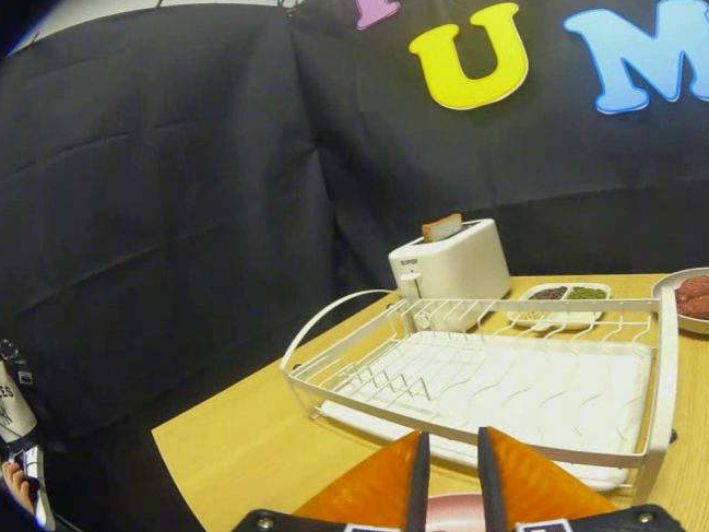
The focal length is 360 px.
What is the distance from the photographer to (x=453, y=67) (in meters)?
0.71

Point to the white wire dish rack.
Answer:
(495, 376)

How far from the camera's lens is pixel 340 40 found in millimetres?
888

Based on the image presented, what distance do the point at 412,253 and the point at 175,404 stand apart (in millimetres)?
780

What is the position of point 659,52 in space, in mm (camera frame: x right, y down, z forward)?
(516, -501, 368)

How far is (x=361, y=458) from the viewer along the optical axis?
319mm

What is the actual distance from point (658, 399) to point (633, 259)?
1.877ft

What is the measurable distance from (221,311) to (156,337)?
7.77 inches

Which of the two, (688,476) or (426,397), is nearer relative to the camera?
(688,476)

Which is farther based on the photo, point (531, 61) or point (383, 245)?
point (383, 245)

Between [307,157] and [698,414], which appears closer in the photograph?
[698,414]

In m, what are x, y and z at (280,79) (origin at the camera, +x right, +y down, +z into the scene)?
(-0.266, -0.637, 0.933)

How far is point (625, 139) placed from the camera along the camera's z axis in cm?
49.5

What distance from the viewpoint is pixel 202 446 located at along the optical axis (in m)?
0.43

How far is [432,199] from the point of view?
868 mm

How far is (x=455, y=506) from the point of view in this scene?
0.650 ft

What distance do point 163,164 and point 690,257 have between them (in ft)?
3.99

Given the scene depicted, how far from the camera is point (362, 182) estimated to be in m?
1.00

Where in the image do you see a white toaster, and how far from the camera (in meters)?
(451,262), 0.511 meters
